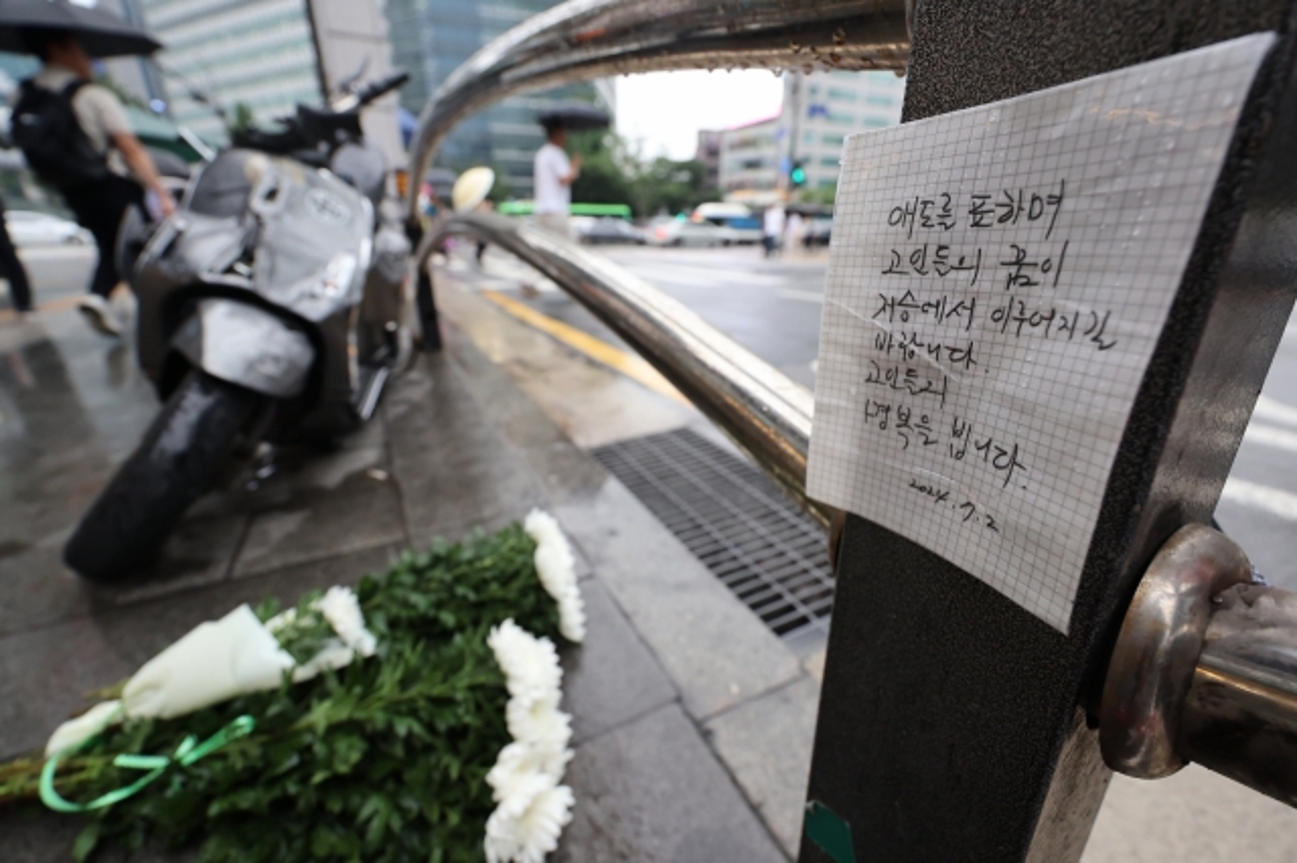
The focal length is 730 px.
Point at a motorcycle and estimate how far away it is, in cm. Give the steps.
Pixel: (254, 317)
Endpoints: (108, 580), (396, 73)
Size in the image = sqrt((396 - 108)^2 + (580 - 73)^2) = 583 px
Real size ≈ 126.4 cm
Distance = focal length * real size / size in the image = 730 * 126.4 / 583 = 158.3 cm
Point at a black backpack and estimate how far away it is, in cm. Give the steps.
Pixel: (55, 136)
Endpoints: (23, 82), (84, 185)
Size in the image = sqrt((84 - 23)^2 + (185 - 82)^2) = 120 px
Real size ≈ 42.5 cm
Distance = focal length * real size / size in the image = 730 * 42.5 / 120 = 258.5 cm
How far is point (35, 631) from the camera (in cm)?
126.5
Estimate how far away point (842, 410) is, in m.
0.577
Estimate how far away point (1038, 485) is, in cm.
49.2
